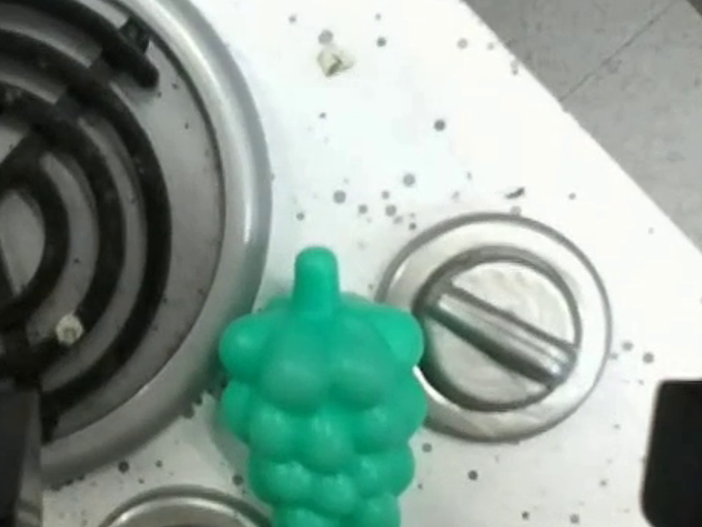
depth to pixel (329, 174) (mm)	267
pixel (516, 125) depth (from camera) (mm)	271
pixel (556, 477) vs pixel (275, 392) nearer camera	pixel (275, 392)
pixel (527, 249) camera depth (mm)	267
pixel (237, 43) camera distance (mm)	264
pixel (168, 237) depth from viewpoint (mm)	254
